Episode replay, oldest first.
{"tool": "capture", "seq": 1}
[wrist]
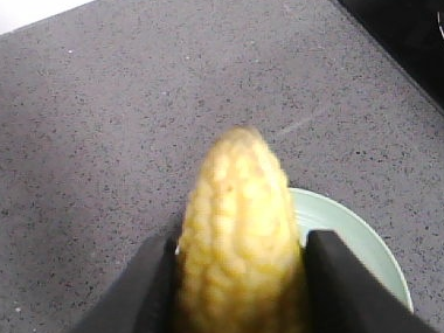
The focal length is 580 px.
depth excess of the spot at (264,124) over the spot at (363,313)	47.5 cm
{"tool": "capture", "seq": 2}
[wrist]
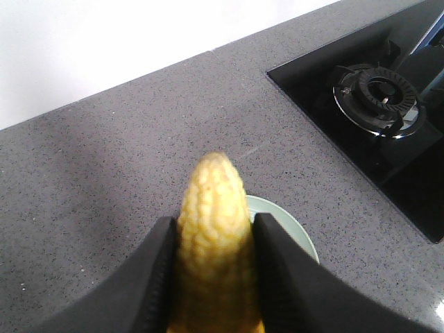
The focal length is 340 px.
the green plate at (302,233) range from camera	47.4 cm
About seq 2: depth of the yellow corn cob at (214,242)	10.4 cm
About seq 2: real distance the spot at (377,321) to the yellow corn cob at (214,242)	5.3 cm
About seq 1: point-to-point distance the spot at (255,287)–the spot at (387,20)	59.6 cm
